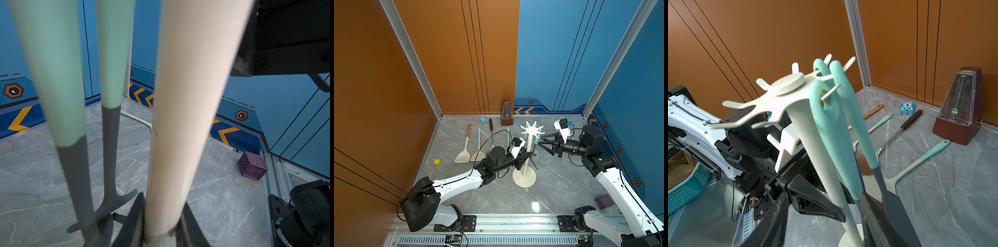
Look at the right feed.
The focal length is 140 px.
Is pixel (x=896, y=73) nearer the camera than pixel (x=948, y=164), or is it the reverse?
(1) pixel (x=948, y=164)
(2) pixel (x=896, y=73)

1

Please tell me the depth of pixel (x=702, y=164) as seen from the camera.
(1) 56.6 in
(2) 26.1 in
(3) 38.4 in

2

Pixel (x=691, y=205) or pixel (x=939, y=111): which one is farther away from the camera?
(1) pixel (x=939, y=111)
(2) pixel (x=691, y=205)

2

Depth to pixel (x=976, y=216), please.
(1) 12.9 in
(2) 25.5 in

1

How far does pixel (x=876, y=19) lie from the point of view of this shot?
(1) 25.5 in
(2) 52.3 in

1

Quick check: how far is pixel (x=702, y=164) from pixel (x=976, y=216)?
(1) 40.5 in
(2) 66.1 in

1

